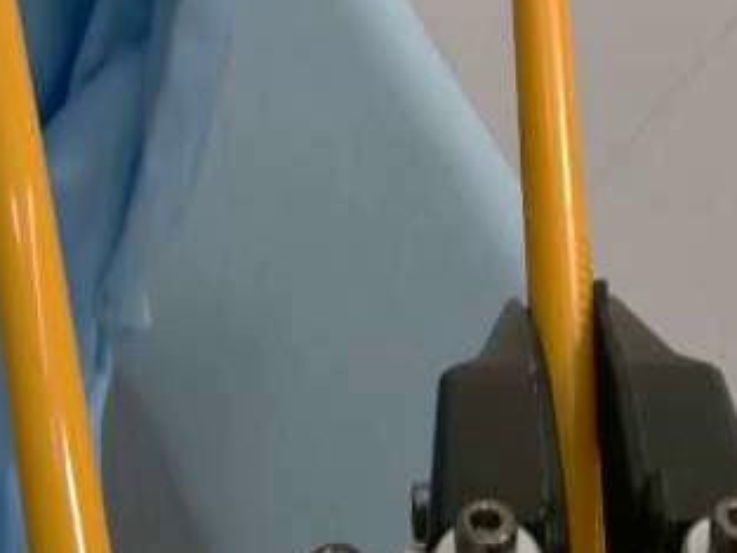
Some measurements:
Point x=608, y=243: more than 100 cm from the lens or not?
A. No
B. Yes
A. No
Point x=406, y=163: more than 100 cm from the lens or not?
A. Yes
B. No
B. No
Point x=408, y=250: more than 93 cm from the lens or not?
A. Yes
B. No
B. No
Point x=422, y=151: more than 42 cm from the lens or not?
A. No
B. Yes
B. Yes
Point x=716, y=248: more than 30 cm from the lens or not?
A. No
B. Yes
B. Yes
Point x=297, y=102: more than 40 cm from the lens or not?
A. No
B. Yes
B. Yes
